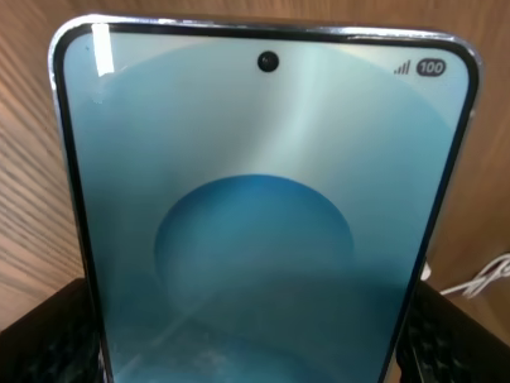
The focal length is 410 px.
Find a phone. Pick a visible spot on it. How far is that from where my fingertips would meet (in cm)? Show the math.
Where the fingertips would meet: pixel (245, 301), depth ~ 9.5 cm
Phone: pixel (261, 137), depth ~ 7.2 cm
Forward = object depth - fingertip depth = 7.2 - 9.5 = -2.3 cm
Right of the fingertips ~ 0.3 cm
Down from the fingertips ~ -3.7 cm
Total distance = sqrt(forward**2 + right**2 + down**2) = sqrt((-2.3)**2 + 0.3**2 + (-3.7)**2) = 4.4 cm
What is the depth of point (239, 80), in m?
0.068
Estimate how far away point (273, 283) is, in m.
0.085
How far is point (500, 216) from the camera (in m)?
0.613
